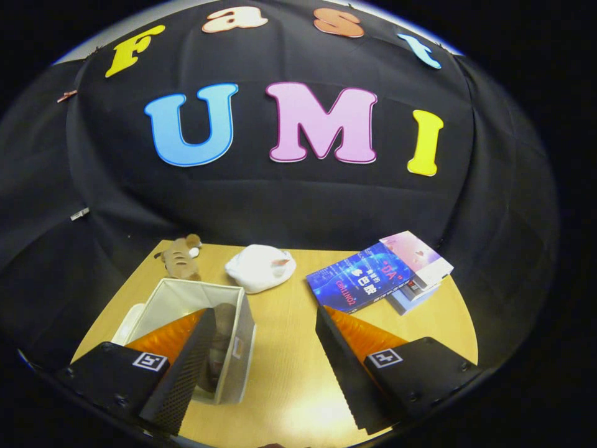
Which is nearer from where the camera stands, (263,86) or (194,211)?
(263,86)

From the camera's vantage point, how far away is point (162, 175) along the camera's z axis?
0.63 metres

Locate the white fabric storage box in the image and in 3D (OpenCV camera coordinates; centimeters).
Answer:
(188, 292), at (-23.7, 17.3, 37.5)

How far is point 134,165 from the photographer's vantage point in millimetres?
584

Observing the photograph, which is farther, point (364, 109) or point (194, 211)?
point (194, 211)

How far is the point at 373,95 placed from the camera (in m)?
0.52

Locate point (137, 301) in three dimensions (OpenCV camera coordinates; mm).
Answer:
(-492, 278, 445)

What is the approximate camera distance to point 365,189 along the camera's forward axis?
2.353 feet

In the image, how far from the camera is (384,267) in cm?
52.1

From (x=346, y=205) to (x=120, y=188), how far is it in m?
0.97

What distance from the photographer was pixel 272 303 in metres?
0.51

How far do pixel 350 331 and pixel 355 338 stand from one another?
1.0 centimetres

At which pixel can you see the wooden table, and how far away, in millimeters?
(287,373), 317 millimeters

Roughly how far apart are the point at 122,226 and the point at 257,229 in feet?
2.25

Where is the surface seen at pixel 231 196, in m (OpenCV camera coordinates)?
(-0.236, -0.116, 0.697)

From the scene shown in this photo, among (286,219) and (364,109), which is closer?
(364,109)

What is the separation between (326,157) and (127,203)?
2.882ft

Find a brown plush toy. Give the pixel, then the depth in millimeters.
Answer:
(180, 256), 587 millimeters

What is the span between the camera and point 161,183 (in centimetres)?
64.6

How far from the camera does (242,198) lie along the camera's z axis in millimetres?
705

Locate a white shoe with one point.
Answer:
(260,267)
